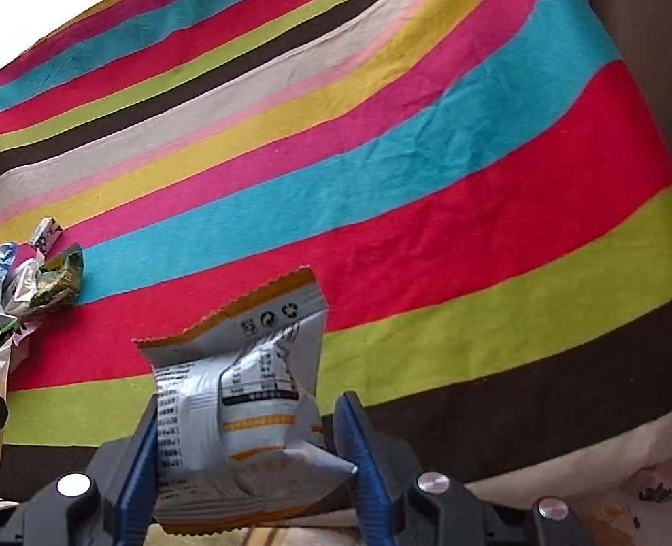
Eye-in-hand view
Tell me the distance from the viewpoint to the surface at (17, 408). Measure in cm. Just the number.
21.8

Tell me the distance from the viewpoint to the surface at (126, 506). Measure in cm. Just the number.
6.5

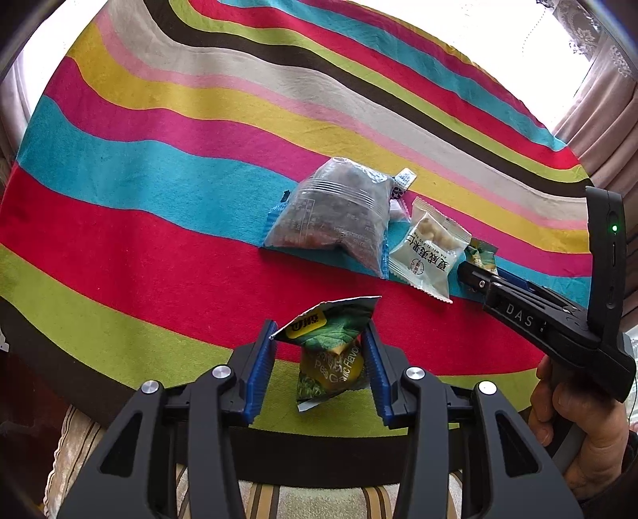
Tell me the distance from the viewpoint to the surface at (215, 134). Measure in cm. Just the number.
17.6

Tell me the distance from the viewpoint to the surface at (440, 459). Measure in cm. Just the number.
3.9

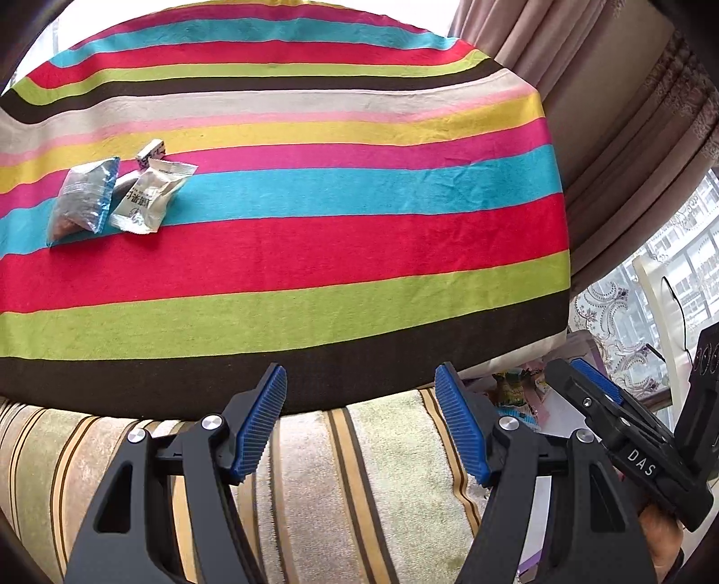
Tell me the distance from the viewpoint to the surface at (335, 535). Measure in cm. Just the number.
9.0

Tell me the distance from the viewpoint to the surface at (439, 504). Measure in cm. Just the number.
11.3

